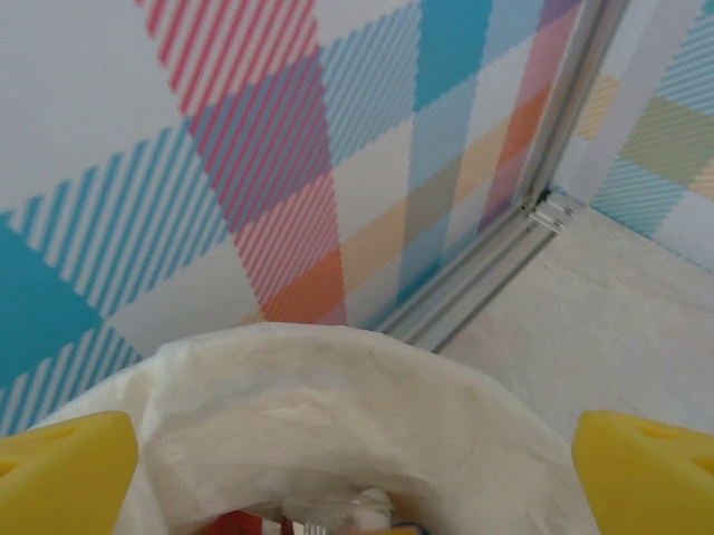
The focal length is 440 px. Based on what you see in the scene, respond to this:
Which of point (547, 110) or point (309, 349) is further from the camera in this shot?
point (547, 110)

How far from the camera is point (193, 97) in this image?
0.20 m

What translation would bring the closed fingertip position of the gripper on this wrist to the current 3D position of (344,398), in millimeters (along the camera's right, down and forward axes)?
(-4, 30, 128)

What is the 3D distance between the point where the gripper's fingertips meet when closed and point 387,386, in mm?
107

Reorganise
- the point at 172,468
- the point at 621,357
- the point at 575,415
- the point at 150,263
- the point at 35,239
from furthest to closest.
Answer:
the point at 621,357
the point at 575,415
the point at 150,263
the point at 172,468
the point at 35,239

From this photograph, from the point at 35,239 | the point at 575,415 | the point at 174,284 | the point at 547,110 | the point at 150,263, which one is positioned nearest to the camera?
the point at 35,239

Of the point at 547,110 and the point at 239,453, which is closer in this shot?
the point at 239,453

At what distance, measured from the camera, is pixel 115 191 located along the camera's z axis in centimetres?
20.4

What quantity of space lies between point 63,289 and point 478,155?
411 millimetres

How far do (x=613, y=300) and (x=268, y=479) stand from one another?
0.45m

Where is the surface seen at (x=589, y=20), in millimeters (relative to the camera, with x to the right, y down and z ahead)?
(252, -262, 457)

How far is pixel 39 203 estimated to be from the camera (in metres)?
0.18

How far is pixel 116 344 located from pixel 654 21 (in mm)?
572

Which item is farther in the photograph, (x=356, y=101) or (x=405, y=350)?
(x=356, y=101)

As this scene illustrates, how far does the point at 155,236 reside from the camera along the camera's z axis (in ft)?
0.77

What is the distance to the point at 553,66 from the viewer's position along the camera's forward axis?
0.49m

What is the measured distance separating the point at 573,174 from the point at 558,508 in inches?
21.67

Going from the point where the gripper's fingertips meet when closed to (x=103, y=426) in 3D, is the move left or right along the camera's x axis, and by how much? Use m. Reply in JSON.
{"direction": "left", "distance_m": 0.048}

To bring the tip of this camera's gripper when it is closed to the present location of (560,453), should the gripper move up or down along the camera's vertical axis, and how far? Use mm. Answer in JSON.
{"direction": "down", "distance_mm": 31}

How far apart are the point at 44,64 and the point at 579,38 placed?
1.677 feet

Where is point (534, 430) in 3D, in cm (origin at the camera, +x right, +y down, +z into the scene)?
(6.8, 5.9, 16.0)

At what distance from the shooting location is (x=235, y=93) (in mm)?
218

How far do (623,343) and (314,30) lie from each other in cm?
46.6

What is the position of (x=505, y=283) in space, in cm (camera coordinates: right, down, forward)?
(19.4, 1.8, 54.6)

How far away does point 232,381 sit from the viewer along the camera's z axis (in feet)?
0.66

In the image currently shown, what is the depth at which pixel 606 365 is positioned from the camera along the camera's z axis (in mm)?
475

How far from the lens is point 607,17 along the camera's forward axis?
450mm
